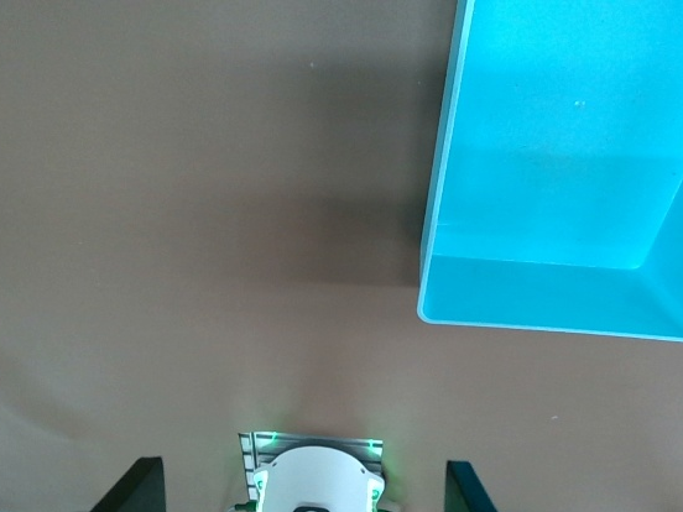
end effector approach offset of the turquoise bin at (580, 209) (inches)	11.3
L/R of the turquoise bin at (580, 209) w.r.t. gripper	right
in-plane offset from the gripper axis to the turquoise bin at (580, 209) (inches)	right 9.2, up 4.3
